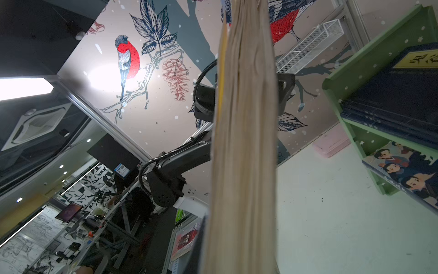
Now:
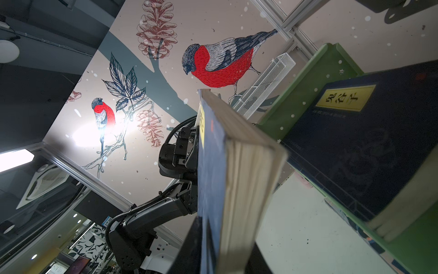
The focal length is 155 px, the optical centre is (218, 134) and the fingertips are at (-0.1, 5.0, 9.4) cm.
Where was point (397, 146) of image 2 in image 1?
out of view
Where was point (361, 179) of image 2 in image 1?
out of view
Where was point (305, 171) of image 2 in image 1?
[389, 120]
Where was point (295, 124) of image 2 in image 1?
[366, 84]
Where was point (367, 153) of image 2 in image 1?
out of view
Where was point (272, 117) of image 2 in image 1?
[342, 75]
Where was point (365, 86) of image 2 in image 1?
out of view
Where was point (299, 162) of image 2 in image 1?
[378, 114]
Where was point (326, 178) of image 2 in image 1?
[423, 123]
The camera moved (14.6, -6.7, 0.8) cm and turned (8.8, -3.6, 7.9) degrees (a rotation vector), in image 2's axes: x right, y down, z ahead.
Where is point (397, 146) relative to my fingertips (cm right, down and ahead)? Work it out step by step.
Match in image 1: out of view, so can't triangulate
Depth: about 12.6 cm
Right of the camera: about 14.7 cm
Down from the camera: about 0.9 cm
From the fingertips = (right, down, depth) - fingertips = (14.7, 0.9, 12.6) - (-0.1, 5.0, 9.4) = (14.8, -4.1, 3.2) cm
Between the fingers? no
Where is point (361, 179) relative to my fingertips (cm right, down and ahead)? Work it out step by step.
Match in image 1: out of view, so can't triangulate
Depth: about 14.1 cm
Right of the camera: about 13.1 cm
Down from the camera: about 3.8 cm
From the fingertips = (right, down, depth) - fingertips = (13.1, 3.8, 14.1) - (-0.1, 5.0, 9.4) = (13.2, -1.2, 4.7) cm
Between the fingers? no
